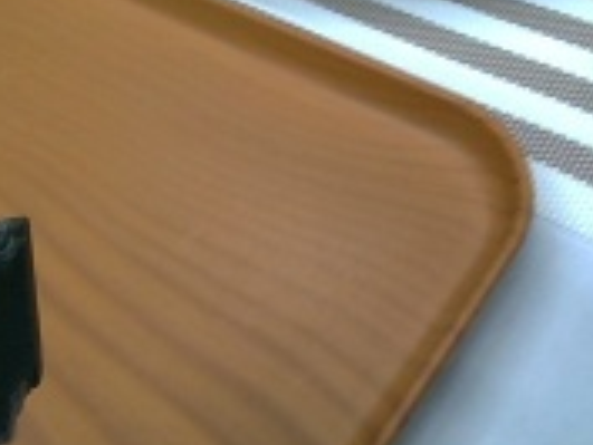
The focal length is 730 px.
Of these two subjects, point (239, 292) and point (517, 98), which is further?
point (517, 98)

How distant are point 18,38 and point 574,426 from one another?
200mm

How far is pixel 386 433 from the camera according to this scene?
0.460 ft

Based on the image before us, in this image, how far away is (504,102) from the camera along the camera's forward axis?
200mm

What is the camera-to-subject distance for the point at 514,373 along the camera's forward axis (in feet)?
0.51

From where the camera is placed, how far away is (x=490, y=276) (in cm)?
15.6

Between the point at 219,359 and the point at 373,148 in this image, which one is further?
the point at 373,148

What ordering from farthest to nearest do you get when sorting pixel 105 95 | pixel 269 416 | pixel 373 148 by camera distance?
pixel 105 95, pixel 373 148, pixel 269 416

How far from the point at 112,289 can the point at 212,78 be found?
2.83 inches

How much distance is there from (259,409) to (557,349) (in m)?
0.07

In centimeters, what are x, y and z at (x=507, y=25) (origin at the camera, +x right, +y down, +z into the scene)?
(6.4, -6.0, 21.7)

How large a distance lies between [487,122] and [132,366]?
10.2 centimetres

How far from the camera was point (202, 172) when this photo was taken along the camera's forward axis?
195 millimetres

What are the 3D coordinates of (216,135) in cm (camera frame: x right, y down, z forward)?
(-2.2, -2.4, 20.2)

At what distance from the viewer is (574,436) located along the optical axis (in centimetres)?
14.8

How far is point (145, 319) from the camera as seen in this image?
0.565 ft

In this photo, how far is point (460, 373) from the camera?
0.16 m

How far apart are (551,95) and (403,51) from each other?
0.04 metres

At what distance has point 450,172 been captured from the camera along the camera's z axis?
18.4cm

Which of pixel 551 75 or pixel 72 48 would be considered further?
pixel 72 48

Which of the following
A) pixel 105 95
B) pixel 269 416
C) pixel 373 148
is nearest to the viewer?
pixel 269 416

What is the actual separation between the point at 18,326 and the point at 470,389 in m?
0.10

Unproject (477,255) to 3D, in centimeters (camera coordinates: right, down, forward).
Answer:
(4.2, 0.8, 16.9)
